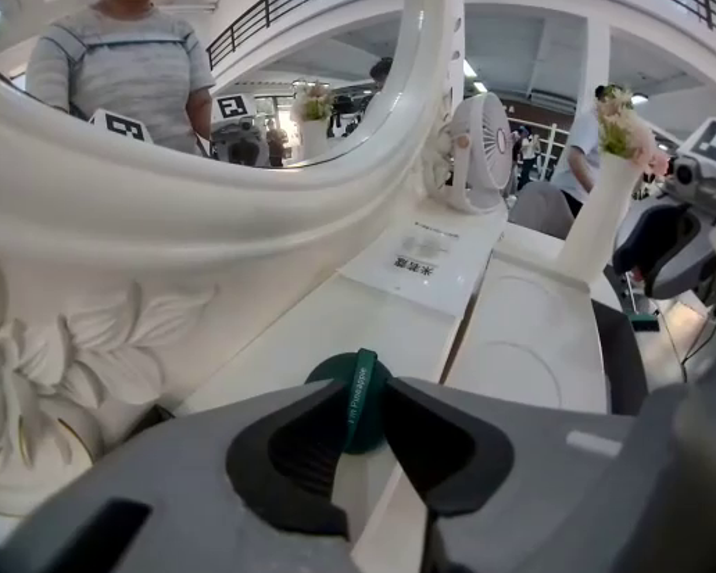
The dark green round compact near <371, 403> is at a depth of 11.2 cm.
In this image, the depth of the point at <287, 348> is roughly 13.9 cm.
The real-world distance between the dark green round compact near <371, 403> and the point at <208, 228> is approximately 12.1 cm.
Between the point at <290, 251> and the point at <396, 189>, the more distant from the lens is the point at <396, 189>.
